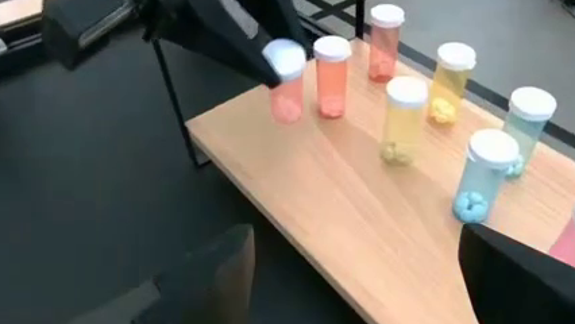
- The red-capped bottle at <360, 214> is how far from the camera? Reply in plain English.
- No red-capped bottle in view, so I can't say.
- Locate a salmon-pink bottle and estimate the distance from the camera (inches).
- <284, 91>, 11.1 inches
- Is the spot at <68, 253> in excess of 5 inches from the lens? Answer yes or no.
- yes
